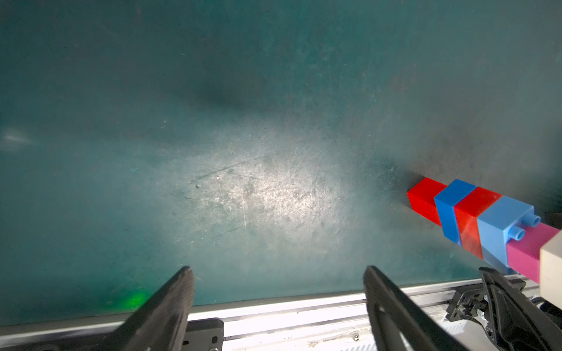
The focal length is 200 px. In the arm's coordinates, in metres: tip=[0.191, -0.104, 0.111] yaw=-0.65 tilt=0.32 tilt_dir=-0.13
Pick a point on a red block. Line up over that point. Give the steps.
Red block: at (422, 194)
Where the gripper would land: (249, 194)
Gap right in the image ≈ 0.198 m
Gap up in the image ≈ -0.017 m
Image right, in the arm's axes = (cos(yaw), sin(yaw)) = (cos(-0.65), sin(-0.65)) = (0.796, -0.605)
Image up, in the arm's axes = (-sin(yaw), cos(yaw)) = (0.605, 0.796)
Move = gap right × image right + gap up × image up = 0.198 × (0.796, -0.605) + (-0.017) × (0.605, 0.796) = (0.147, -0.133) m
Target = tip + move = (0.191, -0.104) + (0.147, -0.133) = (0.338, -0.237) m
Distance to move = √(0.147² + (-0.133)²) = 0.198 m
Already lined up (within 0.02 m)? 0.198 ≥ 0.02, so no
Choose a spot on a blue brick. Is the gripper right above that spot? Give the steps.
Blue brick: at (459, 188)
Where the gripper would land: (249, 194)
Gap right in the image ≈ 0.202 m
Gap up in the image ≈ 0.003 m
Image right, in the arm's axes = (cos(yaw), sin(yaw)) = (cos(-0.65), sin(-0.65)) = (0.796, -0.605)
Image up, in the arm's axes = (-sin(yaw), cos(yaw)) = (0.605, 0.796)
Move = gap right × image right + gap up × image up = 0.202 × (0.796, -0.605) + 0.003 × (0.605, 0.796) = (0.163, -0.120) m
Target = tip + move = (0.191, -0.104) + (0.163, -0.120) = (0.354, -0.224) m
Distance to move = √(0.163² + (-0.120)²) = 0.202 m
Lined up (within 0.02 m)? 0.202 ≥ 0.02, so no
